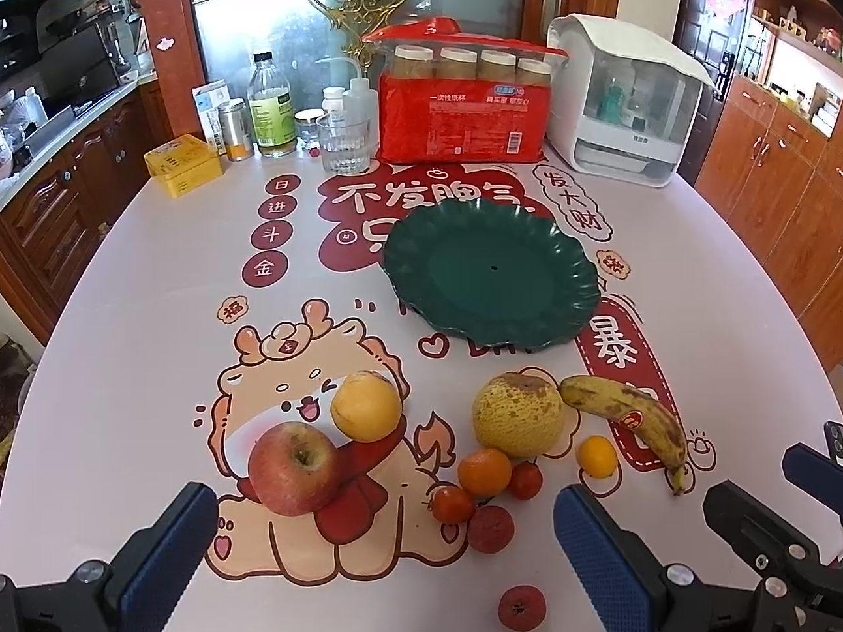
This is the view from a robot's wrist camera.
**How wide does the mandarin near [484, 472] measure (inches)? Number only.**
1.5

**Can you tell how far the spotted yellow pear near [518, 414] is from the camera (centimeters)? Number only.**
26.9

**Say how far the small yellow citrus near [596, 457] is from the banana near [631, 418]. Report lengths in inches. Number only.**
2.3

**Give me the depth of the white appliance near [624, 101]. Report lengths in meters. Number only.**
0.461

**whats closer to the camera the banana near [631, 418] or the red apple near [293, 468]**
red apple

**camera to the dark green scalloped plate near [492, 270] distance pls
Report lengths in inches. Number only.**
16.5

